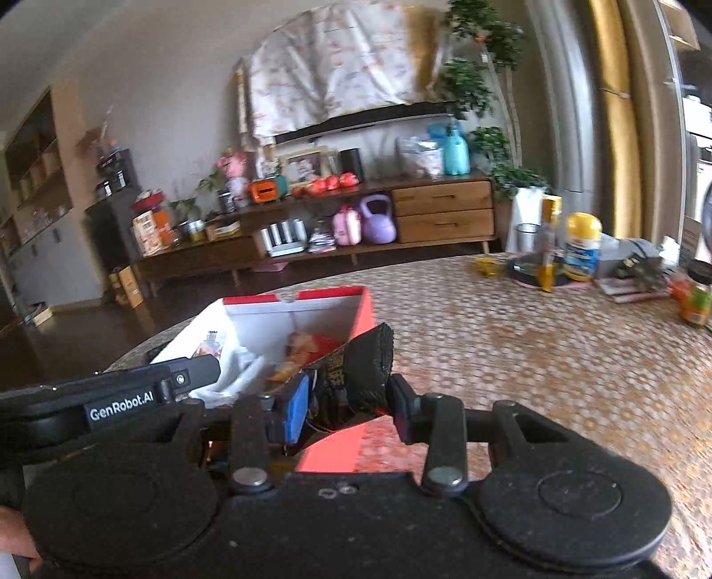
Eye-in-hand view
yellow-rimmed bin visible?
No.

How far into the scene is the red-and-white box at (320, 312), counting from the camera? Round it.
Around 0.4 metres.

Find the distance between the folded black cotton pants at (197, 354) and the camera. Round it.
Not in view.

